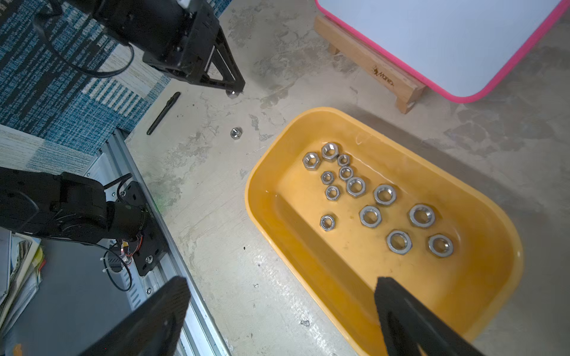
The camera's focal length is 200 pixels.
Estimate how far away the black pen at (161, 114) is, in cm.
49.1
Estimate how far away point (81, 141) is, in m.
0.55
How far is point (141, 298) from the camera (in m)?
0.36
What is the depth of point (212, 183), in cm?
38.2
